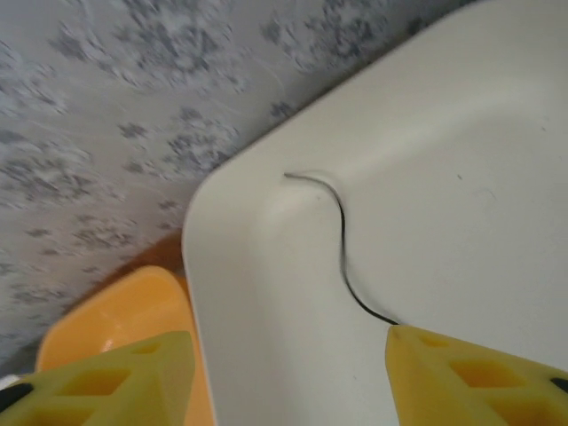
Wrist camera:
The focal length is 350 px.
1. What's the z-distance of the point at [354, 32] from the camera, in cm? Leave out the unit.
18.3
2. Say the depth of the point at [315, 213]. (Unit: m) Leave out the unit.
0.268
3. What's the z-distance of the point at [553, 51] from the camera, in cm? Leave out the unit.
16.3
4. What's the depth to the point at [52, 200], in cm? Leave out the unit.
21.3
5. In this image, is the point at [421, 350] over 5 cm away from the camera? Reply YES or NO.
YES
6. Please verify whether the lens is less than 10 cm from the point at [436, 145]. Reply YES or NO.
NO
